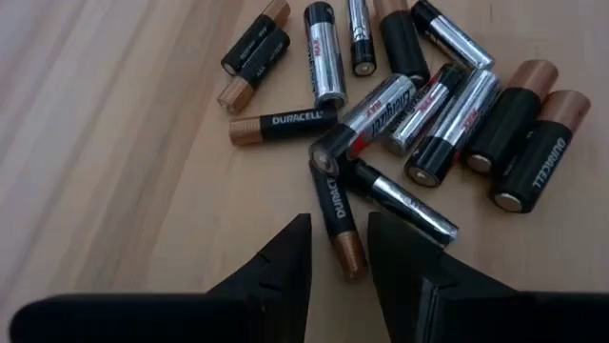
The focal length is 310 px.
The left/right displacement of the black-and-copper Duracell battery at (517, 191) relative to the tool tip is 6 centimetres to the right.
